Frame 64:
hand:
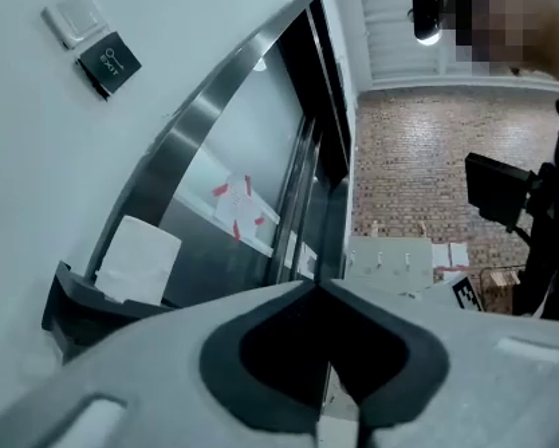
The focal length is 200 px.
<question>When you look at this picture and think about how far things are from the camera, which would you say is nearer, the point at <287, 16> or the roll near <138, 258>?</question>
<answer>the roll near <138, 258></answer>
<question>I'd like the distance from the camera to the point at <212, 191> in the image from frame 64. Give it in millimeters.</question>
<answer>769 millimetres</answer>
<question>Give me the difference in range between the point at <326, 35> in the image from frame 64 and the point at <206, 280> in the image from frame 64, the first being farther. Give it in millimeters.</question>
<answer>603 millimetres</answer>
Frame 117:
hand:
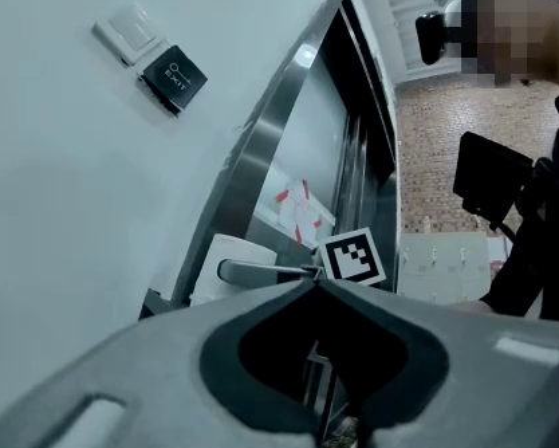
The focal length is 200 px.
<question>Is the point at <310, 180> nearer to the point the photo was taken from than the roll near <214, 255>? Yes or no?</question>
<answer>no</answer>
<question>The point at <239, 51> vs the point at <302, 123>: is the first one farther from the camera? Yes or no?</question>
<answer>no</answer>
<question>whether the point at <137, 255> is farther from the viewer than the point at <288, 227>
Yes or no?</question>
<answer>no</answer>
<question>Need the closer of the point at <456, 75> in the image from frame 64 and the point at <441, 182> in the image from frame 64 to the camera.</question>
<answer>the point at <441, 182> in the image from frame 64</answer>
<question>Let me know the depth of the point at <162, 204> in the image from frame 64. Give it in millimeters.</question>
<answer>358 millimetres</answer>
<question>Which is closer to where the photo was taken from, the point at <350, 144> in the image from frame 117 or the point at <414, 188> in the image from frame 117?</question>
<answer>the point at <350, 144> in the image from frame 117</answer>
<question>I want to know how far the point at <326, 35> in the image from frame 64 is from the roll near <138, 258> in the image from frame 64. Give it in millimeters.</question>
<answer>2200 millimetres</answer>
